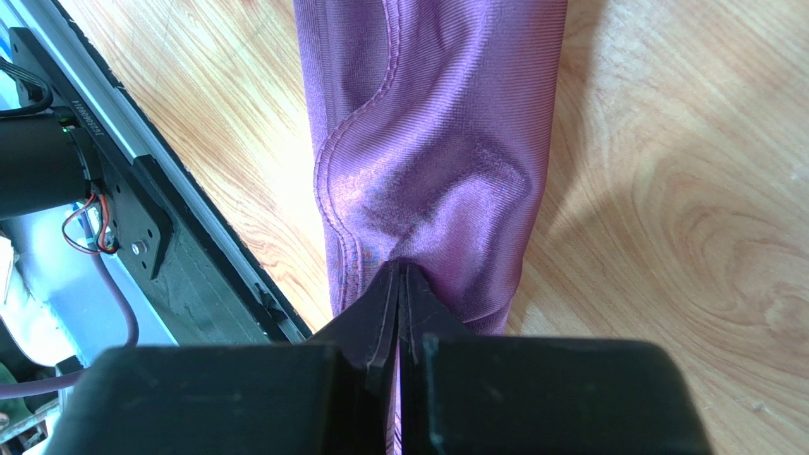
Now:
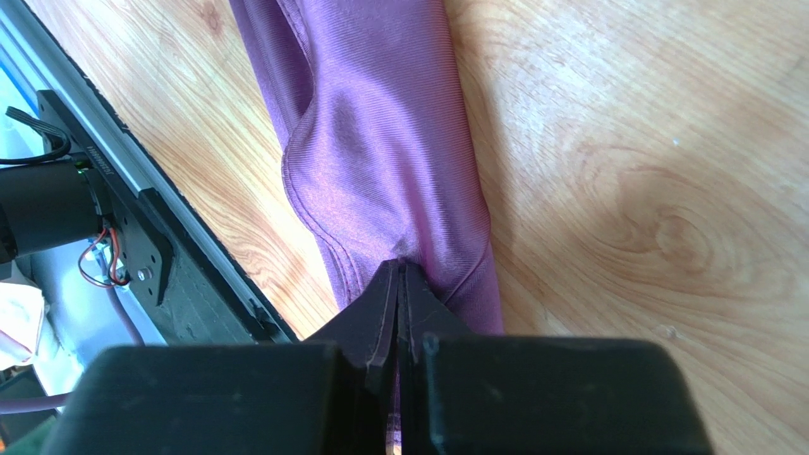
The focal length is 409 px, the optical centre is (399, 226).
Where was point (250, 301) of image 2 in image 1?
[256, 285]
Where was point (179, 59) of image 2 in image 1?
[195, 21]
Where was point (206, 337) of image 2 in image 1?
[206, 318]
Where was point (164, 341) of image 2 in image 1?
[158, 317]
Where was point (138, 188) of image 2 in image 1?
[132, 154]
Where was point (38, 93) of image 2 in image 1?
[10, 31]
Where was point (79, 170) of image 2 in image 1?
[65, 128]
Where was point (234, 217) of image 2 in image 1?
[250, 204]
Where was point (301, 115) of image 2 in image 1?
[351, 113]
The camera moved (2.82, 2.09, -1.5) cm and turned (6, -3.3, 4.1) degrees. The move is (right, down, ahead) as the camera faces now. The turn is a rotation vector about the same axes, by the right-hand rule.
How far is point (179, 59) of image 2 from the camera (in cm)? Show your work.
In image 1: (195, 21)
Lens distortion: small
Corrected for the turn = (195, 21) rotated by (-6, 3.3, -4.1) degrees = (220, 90)
Parallax in x = 220 − 179 = 41 px
Pixels from centre = 220 − 399 = -179 px
Depth = (focal length × move right − pixels from centre × move ahead) ÷ parallax = (409 × 2.82 − (-179) × (-1.5)) ÷ 41 = (1153.38 − 268.5) ÷ 41 = 884.88 ÷ 41 = 21.6 cm
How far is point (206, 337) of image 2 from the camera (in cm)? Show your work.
In image 1: (206, 318)
Lens distortion: small
Corrected for the turn = (206, 318) rotated by (-6, 3.3, -4.1) degrees = (237, 374)
Parallax in y = 374 − 337 = 37 px
Pixels from centre = 374 − 226 = 148 px
Depth = (focal length × move down − pixels from centre × move ahead) ÷ parallax = (409 × 2.09 − 148 × (-1.5)) ÷ 37 = (854.81 − (-222)) ÷ 37 = 1076.81 ÷ 37 = 29.1 cm
